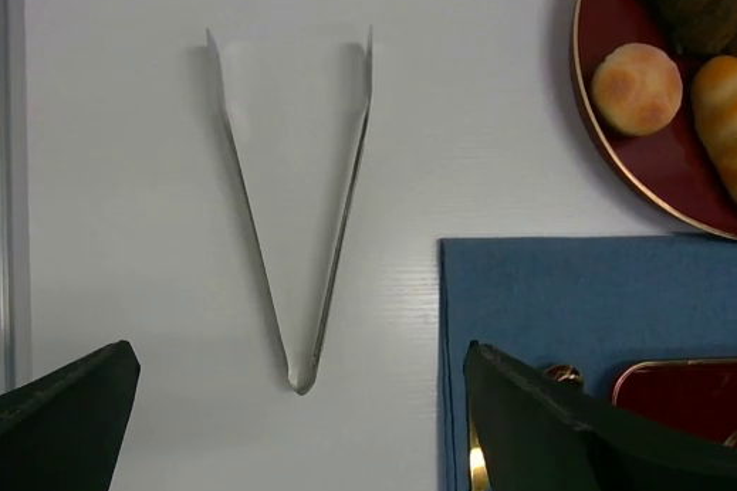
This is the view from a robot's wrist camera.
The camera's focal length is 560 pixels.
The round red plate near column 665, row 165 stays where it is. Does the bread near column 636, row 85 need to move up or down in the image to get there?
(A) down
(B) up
A

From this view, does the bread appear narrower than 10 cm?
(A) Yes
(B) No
A

